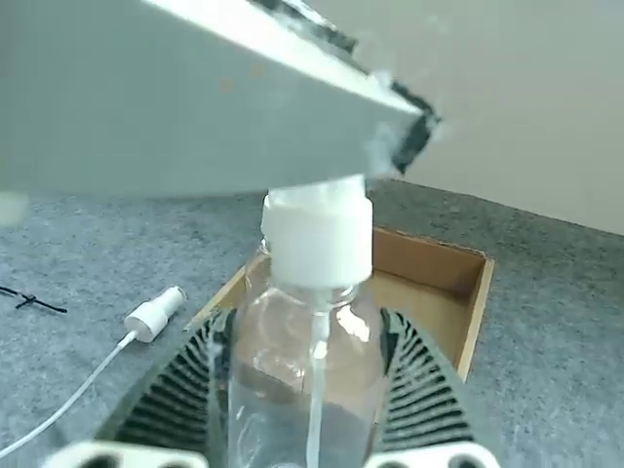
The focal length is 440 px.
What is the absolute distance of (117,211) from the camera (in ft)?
1.406

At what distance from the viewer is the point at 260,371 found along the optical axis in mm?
105

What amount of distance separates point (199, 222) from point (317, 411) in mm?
334

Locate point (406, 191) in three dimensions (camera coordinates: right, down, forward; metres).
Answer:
(0.089, -0.046, 0.472)

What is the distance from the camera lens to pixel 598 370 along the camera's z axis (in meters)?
0.286

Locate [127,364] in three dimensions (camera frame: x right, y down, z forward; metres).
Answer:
(-0.125, 0.083, 0.282)

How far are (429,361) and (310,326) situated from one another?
0.028 m

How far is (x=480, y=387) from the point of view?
0.899ft

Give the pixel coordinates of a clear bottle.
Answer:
(293, 391)

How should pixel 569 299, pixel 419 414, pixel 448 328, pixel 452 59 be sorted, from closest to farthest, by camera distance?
pixel 419 414 < pixel 448 328 < pixel 569 299 < pixel 452 59

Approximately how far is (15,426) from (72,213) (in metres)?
0.230

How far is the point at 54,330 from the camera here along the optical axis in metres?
0.304

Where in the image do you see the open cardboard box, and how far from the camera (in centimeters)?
(444, 293), 33.8 centimeters

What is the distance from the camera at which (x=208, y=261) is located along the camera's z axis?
0.368 metres

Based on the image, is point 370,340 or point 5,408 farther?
point 5,408

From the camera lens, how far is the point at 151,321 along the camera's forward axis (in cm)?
29.0

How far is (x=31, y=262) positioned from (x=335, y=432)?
13.84 inches

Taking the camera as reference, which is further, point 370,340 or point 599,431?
point 599,431

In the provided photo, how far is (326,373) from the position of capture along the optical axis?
0.105m
